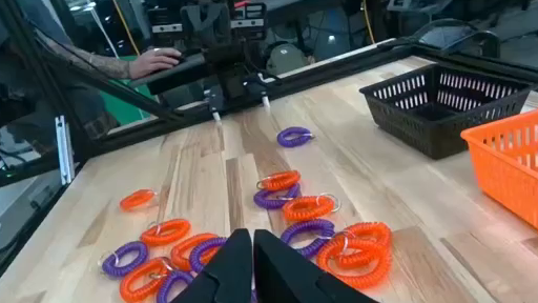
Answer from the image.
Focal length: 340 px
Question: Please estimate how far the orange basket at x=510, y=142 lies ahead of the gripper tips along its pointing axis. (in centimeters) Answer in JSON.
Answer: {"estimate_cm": 19.3}

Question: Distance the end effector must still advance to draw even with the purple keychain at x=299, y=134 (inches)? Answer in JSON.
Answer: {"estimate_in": 16.9}

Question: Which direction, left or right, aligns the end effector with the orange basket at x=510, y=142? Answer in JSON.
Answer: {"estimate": "right"}

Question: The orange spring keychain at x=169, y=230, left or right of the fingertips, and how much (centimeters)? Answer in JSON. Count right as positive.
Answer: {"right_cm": -7.3}

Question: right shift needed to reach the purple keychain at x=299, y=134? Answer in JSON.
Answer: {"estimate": true}

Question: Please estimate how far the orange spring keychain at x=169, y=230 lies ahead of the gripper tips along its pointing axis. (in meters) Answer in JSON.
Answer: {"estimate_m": 0.270}

